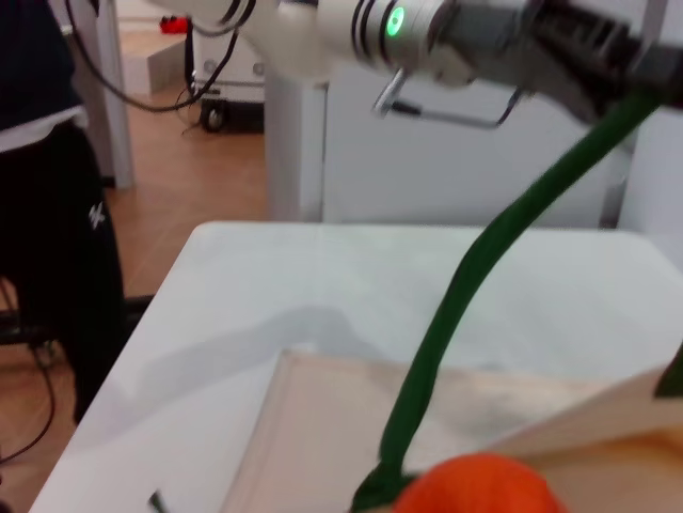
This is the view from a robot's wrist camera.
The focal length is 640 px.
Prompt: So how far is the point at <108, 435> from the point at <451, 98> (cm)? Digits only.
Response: 57.8

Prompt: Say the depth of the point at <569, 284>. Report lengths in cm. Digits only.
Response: 71.8

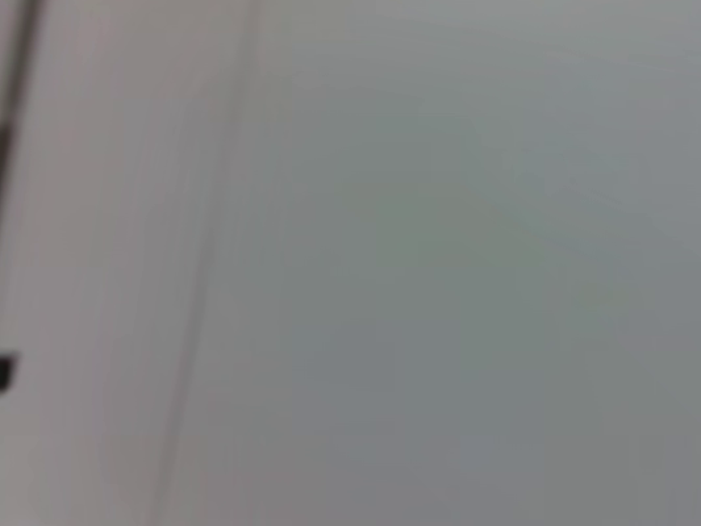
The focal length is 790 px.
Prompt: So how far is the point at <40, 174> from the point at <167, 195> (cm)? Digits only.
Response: 21.8

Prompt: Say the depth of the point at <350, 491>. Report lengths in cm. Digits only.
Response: 42.6

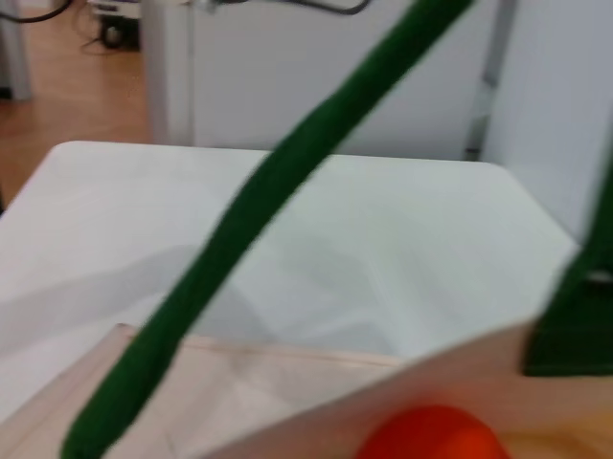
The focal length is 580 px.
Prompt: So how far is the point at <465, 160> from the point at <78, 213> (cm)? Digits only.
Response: 53.7

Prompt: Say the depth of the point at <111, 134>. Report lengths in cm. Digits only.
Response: 259.1

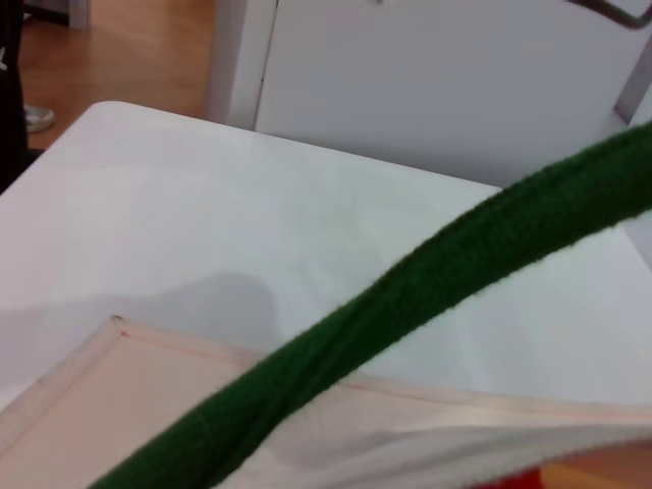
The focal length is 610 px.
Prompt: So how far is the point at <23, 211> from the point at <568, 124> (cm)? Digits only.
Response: 56.0

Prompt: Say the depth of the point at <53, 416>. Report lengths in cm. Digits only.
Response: 33.0

